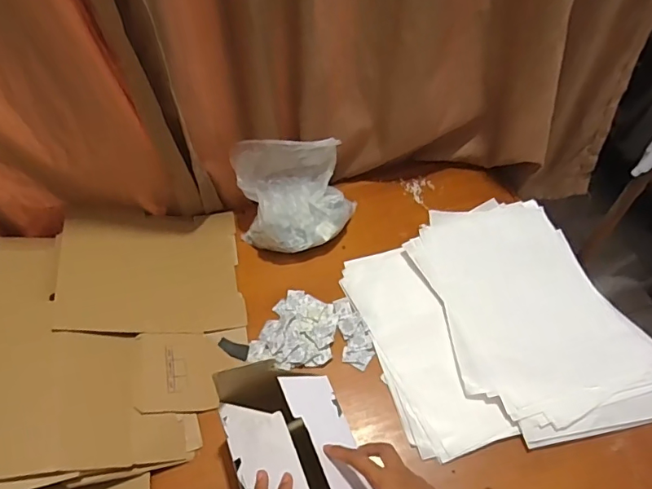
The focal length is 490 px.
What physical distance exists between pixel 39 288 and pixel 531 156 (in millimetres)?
896

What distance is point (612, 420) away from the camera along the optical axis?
0.722 metres

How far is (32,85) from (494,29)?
0.693 m

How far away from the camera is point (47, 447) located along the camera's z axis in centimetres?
62.3

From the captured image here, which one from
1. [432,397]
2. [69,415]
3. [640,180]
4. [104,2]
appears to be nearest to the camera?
[104,2]

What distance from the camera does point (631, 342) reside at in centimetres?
78.7

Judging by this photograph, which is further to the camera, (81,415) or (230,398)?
(81,415)

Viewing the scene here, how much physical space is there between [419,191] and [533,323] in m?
0.353

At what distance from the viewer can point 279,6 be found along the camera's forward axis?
68.3cm

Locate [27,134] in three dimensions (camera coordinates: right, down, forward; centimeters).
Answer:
(-44.6, -16.4, 71.4)

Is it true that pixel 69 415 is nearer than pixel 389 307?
Yes

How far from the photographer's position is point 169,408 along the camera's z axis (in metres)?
0.734

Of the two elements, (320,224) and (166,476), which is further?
(320,224)

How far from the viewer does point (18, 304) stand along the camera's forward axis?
74.5cm

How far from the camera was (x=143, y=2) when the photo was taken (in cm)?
59.0

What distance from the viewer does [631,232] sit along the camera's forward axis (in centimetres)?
190.6

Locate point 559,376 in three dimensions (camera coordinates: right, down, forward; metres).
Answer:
(0.354, 0.204, 0.762)

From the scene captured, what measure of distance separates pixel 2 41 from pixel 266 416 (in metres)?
0.571

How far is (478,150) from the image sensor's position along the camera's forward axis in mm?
1006

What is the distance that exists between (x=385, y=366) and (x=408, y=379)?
4.2 cm

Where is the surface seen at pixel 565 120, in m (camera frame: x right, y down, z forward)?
(0.465, -0.240, 1.013)

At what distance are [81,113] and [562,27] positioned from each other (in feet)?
2.289

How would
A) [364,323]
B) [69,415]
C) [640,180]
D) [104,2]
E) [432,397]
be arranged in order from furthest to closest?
[640,180] → [364,323] → [432,397] → [69,415] → [104,2]
